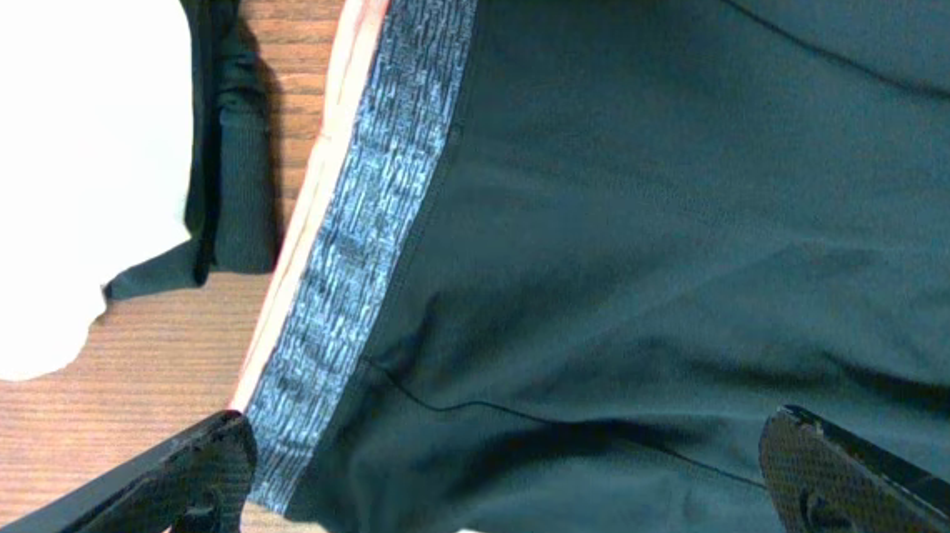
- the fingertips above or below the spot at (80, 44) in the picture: below
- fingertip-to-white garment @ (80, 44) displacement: 136 millimeters to the left; 55 millimeters up; 110 millimeters forward
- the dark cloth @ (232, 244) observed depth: 222 millimeters
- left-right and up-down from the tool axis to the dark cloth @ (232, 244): 114 millimeters to the left; 25 millimeters down
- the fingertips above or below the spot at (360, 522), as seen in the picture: above
